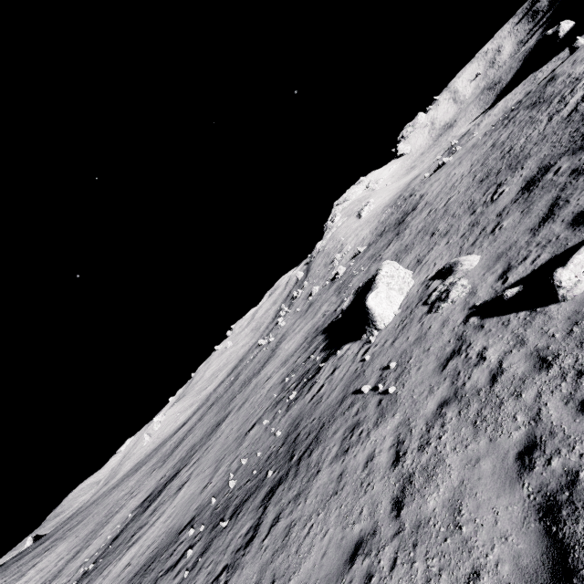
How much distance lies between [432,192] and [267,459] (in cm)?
4115

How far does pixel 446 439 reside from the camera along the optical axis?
6.84 meters

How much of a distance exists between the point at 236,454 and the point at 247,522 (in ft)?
26.4

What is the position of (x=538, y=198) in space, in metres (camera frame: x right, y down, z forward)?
(11.35, -4.30, 13.42)

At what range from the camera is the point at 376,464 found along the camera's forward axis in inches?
314

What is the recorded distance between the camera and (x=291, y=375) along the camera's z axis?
2355 centimetres

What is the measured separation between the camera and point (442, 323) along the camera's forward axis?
11.2m

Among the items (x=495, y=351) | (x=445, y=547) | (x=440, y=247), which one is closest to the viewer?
(x=445, y=547)

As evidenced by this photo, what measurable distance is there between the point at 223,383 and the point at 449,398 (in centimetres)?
7157

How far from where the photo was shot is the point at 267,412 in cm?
2077

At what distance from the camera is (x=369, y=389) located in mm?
11625

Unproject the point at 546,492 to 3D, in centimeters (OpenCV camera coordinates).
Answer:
(399, 315, 459)

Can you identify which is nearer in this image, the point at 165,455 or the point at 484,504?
the point at 484,504

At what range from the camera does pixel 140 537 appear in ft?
66.8

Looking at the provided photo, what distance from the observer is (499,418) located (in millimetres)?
6215

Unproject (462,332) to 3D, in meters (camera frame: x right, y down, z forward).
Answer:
(5.66, 1.35, 9.72)

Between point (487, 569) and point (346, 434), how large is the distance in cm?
612

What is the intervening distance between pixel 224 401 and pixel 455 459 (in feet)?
136

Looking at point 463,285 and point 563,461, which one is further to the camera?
point 463,285

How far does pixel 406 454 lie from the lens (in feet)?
24.3

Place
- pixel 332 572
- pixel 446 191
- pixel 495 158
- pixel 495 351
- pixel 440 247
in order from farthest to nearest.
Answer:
pixel 446 191, pixel 495 158, pixel 440 247, pixel 495 351, pixel 332 572

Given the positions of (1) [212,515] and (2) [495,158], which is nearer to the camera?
(1) [212,515]

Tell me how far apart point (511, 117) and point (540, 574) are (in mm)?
48854
